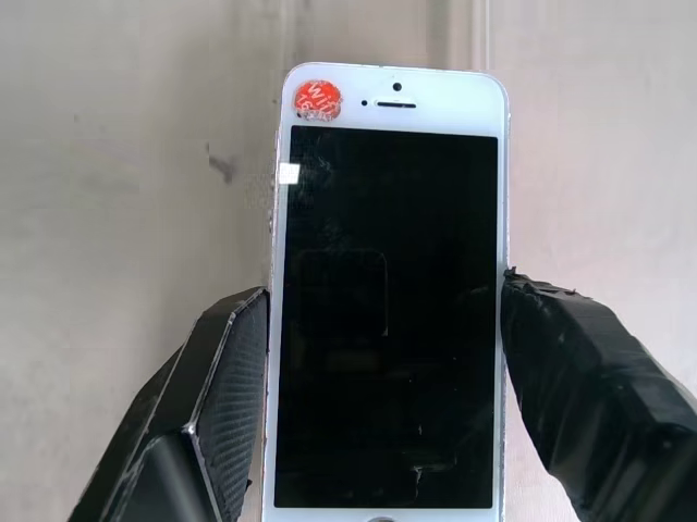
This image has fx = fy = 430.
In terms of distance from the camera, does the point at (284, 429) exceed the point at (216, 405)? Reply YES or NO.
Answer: YES
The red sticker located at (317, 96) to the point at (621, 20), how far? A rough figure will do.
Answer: 97 mm
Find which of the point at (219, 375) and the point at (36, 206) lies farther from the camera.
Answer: The point at (36, 206)
